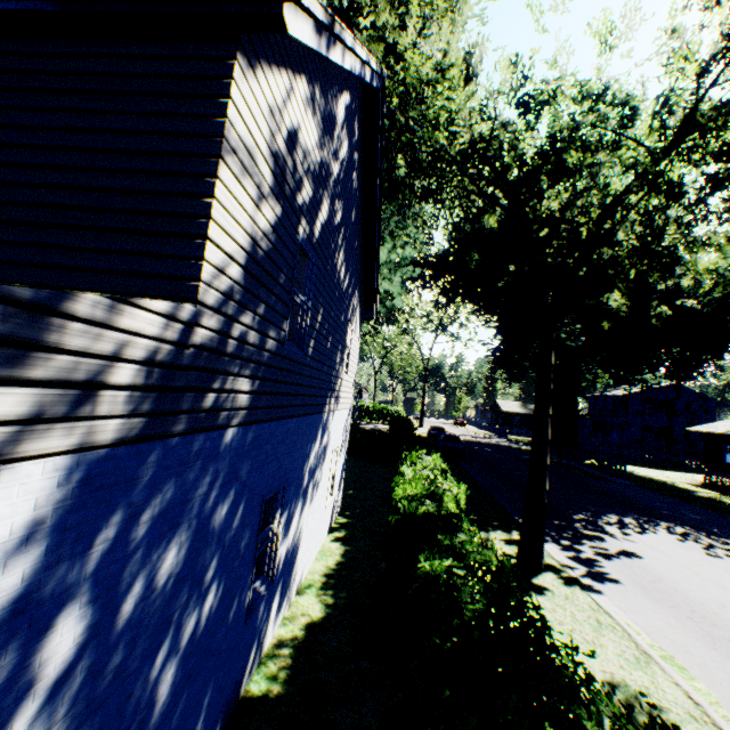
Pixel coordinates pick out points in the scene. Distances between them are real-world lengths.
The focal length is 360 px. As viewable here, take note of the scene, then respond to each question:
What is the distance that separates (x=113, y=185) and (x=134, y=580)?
2.94 m

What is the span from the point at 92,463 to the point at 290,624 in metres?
5.73

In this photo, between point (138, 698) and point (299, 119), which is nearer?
point (138, 698)

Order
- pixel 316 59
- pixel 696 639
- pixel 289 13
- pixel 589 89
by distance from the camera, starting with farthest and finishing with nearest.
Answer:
pixel 589 89 > pixel 696 639 > pixel 316 59 > pixel 289 13

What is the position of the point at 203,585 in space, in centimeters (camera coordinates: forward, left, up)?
(334, 148, -202)

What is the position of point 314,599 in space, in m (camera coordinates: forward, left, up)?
(7.01, 0.97, -4.50)

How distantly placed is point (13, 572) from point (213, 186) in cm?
264

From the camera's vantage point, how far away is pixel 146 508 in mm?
2432

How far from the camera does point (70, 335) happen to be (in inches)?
68.6

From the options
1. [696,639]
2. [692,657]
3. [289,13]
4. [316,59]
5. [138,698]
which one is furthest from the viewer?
[696,639]

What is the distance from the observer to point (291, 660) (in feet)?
17.6

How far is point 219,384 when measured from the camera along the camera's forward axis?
3.23 metres

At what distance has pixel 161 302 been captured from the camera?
236 cm

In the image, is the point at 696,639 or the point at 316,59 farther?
the point at 696,639

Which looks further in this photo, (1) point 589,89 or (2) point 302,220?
(1) point 589,89

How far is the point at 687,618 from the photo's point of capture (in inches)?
313

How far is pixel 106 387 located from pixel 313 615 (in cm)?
628

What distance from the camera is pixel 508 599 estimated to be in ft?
13.7

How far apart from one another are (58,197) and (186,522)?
2830 mm

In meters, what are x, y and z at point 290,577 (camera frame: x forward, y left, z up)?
(6.56, 1.34, -3.82)

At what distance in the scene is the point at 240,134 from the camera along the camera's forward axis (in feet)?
10.2

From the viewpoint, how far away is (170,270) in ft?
9.22

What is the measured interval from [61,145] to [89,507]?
9.71ft
